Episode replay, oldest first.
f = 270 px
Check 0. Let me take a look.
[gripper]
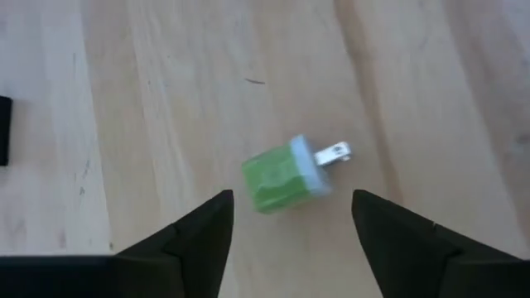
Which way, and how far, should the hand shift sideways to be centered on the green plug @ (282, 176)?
left by 0.3 centimetres
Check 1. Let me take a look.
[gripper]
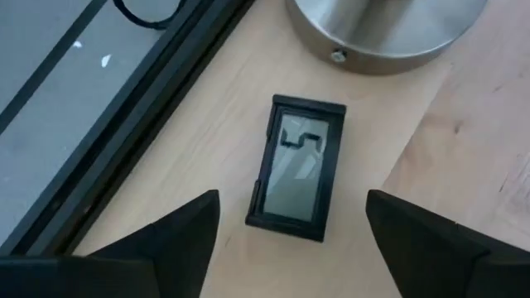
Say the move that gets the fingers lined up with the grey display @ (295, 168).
right by 0.3 centimetres, up by 0.5 centimetres
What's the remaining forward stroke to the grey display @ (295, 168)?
around 2.0 centimetres
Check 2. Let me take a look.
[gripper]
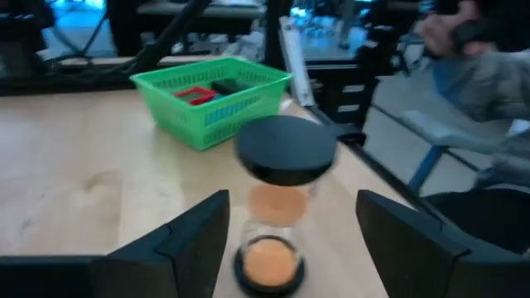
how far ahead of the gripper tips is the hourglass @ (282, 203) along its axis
around 1.1 centimetres
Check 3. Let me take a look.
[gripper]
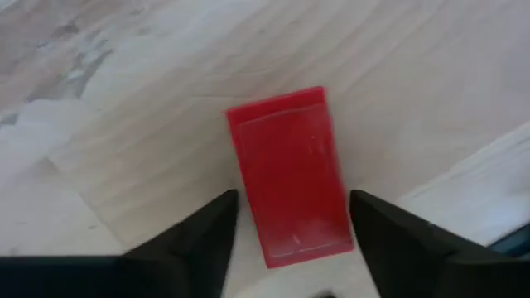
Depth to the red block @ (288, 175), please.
around 9.1 centimetres
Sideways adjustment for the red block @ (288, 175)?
left by 0.3 centimetres
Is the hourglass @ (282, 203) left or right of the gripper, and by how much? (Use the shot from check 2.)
left by 0.3 centimetres
